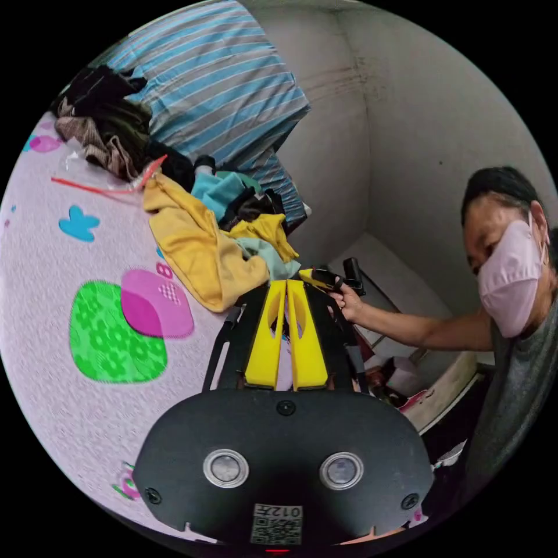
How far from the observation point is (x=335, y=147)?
1.61 m

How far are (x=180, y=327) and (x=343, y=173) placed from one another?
2.68 m

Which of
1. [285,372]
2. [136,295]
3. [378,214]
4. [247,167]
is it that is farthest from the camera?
[378,214]

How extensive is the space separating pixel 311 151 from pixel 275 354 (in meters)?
2.17

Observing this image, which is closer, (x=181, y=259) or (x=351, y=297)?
(x=181, y=259)

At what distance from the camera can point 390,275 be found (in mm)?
3190

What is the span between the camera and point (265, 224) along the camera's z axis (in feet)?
1.72

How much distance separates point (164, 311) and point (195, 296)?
3.19 inches

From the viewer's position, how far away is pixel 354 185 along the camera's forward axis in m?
2.31

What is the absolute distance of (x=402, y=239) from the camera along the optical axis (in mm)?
2734

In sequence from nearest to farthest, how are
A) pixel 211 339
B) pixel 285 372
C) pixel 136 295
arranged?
pixel 136 295 → pixel 211 339 → pixel 285 372

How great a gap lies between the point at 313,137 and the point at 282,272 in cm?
187.5

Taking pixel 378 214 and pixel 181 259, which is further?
pixel 378 214

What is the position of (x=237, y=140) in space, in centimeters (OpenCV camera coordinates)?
(-24.0, -76.9, 66.2)

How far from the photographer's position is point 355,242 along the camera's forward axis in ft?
12.32

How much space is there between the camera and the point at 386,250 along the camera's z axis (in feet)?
10.96

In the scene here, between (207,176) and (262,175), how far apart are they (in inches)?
24.99

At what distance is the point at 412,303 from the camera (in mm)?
2824

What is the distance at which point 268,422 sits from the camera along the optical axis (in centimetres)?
4.2

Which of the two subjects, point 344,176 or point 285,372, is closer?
point 285,372

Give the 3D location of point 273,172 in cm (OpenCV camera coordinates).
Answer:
(-6.2, -79.8, 102.9)

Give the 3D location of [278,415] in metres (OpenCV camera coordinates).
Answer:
(-0.001, 0.044, 0.044)

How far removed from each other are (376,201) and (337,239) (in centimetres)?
114.2
